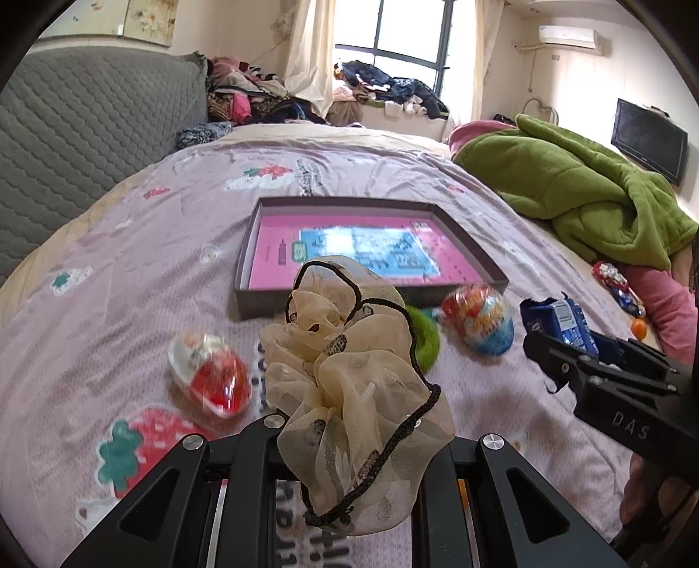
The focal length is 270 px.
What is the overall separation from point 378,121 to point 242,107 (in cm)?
155.9

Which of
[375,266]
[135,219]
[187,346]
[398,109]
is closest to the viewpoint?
[187,346]

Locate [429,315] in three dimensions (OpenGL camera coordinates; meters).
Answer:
(0.084, -0.016, -0.261)

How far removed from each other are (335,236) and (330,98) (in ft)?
7.768

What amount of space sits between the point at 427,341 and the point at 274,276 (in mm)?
173

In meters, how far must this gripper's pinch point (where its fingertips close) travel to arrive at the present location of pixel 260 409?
0.086

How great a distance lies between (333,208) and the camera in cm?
41.3

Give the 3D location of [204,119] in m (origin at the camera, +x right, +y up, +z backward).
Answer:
(-0.849, 1.083, -1.193)

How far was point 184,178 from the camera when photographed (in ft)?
1.681

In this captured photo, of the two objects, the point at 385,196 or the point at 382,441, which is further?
the point at 385,196

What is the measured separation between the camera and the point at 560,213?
0.522m

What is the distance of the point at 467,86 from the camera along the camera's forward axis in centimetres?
197.4

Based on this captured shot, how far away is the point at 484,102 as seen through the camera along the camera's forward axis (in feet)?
6.910

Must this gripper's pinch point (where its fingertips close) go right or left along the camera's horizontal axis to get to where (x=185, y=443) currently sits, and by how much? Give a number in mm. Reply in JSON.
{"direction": "left", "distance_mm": 50}

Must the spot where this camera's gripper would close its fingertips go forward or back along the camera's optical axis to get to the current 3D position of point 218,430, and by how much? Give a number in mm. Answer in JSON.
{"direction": "forward", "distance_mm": 25}

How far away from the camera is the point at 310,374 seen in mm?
96

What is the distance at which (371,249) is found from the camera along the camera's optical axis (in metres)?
0.347

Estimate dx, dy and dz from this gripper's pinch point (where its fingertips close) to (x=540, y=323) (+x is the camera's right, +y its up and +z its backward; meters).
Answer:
(0.124, 0.019, -0.008)

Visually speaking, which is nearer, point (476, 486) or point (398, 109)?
point (476, 486)

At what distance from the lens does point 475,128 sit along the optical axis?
2.355ft

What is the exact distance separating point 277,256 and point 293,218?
0.105 m

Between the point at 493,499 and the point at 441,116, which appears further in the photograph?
the point at 441,116

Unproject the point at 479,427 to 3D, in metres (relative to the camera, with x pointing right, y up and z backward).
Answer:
(0.101, -0.096, -0.168)

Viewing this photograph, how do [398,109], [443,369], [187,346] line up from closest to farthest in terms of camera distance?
1. [187,346]
2. [443,369]
3. [398,109]

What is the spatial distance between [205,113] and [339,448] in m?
1.844

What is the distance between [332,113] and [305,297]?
2.682 metres

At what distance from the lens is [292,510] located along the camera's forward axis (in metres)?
0.120
